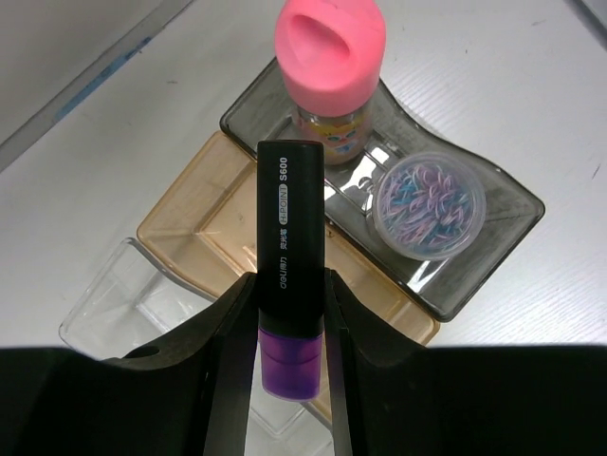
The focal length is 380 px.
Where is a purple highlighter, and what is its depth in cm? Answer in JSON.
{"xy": [289, 285], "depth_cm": 13.4}
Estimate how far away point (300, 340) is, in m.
0.139
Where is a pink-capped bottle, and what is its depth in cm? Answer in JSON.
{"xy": [329, 42], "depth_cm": 13.1}
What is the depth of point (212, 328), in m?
0.089
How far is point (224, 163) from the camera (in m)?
0.241
